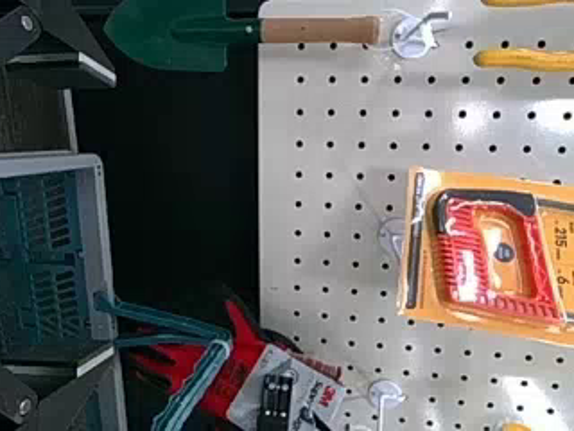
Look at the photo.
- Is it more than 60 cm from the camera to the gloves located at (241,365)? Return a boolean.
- false
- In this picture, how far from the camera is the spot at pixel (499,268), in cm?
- 27.3 cm
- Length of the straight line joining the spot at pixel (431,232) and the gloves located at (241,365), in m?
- 0.234 m
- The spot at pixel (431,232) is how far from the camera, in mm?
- 285 mm
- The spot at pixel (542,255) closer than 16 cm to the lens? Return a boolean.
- false
